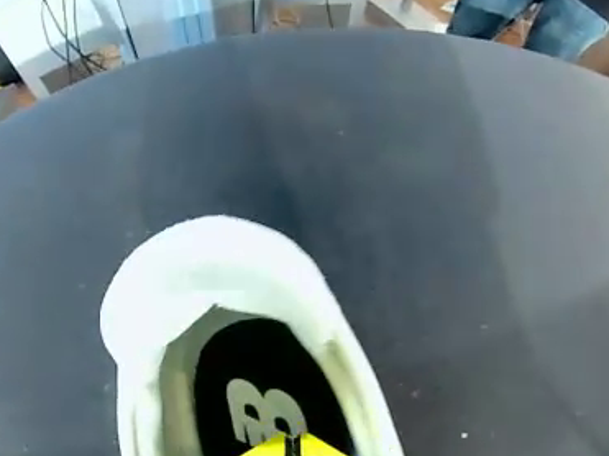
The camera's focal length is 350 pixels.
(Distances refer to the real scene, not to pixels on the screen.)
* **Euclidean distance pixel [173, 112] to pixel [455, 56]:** 27 cm
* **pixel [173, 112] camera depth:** 23 cm
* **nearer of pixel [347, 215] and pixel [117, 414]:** pixel [117, 414]
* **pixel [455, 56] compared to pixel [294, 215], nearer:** pixel [294, 215]
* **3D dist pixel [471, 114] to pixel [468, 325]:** 18 cm
